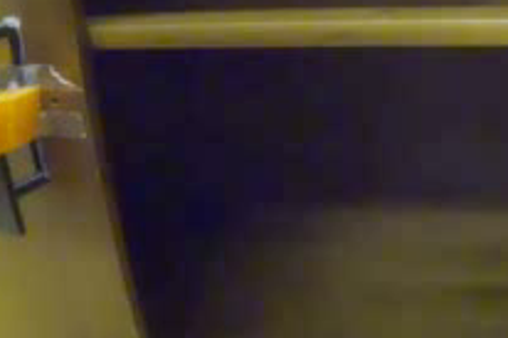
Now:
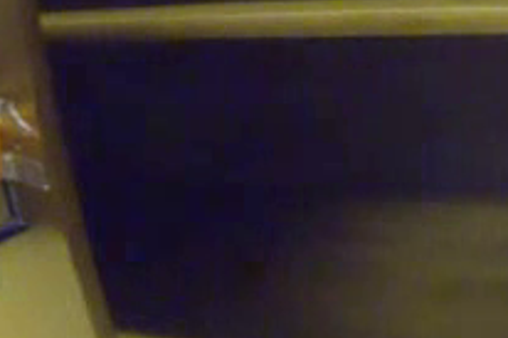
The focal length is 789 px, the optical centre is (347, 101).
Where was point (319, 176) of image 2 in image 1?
[260, 181]
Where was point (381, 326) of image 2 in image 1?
[336, 330]
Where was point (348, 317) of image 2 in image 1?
[308, 320]
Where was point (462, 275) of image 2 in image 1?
[397, 279]
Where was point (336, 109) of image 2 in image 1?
[277, 116]
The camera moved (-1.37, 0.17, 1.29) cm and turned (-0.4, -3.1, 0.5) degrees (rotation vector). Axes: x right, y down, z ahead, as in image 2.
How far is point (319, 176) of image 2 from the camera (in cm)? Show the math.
Match in image 1: (260, 181)
Lens distortion: too large to triangulate
Estimated depth ~ 70.5 cm
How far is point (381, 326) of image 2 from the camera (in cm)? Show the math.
Match in image 1: (336, 330)
Lens distortion: too large to triangulate
Estimated depth ~ 51.1 cm
